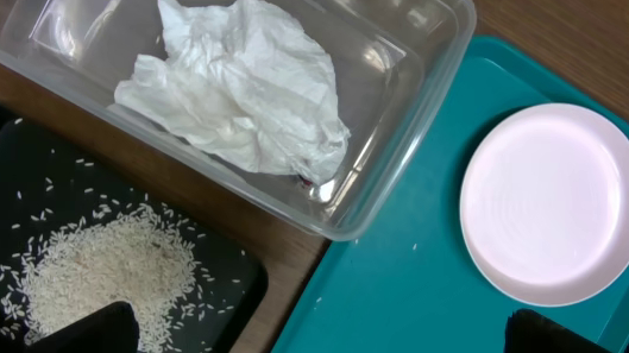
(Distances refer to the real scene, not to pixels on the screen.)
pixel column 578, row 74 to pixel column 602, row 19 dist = 6.0 centimeters
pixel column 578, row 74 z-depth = 37.3 centimeters
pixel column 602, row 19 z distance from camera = 37.5 centimeters
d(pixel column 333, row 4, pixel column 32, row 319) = 37.7 centimeters
